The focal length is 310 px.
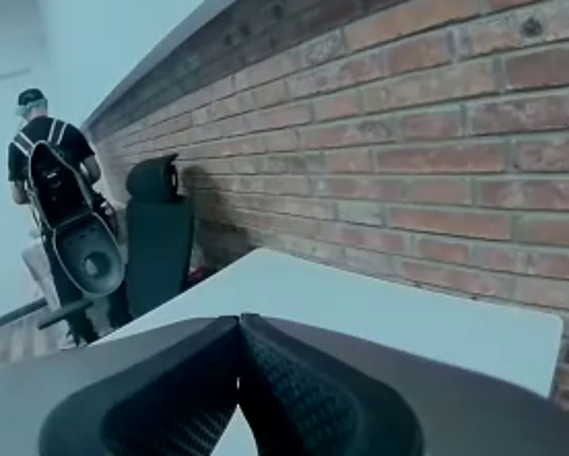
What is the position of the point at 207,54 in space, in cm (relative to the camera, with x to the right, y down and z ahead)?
(-22.0, -50.5, 79.9)

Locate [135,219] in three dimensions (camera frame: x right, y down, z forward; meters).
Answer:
(-0.626, -0.019, 1.226)

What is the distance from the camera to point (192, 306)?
2.619 ft

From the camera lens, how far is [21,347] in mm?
1940

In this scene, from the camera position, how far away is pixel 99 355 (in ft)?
0.242

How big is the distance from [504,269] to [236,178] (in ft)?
2.471

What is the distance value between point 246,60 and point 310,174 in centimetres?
33.4

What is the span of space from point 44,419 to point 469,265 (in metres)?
0.643

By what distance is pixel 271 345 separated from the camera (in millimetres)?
91

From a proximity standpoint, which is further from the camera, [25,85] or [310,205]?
[25,85]

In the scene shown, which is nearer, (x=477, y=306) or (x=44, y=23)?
(x=477, y=306)

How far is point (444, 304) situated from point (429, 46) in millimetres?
471

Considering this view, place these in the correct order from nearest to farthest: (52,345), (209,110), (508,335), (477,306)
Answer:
(508,335), (477,306), (209,110), (52,345)

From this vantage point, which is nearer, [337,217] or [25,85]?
[337,217]

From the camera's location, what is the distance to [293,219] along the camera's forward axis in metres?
0.860

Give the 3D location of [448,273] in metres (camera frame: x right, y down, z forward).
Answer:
(0.319, 0.095, 0.598)

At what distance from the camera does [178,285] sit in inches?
38.89

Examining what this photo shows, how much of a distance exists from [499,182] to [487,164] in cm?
3.6

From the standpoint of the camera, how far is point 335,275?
79.4cm

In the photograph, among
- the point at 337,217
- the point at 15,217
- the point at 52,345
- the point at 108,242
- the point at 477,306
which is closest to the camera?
the point at 477,306

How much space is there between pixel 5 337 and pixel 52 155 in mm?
1889

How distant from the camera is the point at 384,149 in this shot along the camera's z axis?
0.574 metres

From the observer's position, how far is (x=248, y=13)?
2.054ft
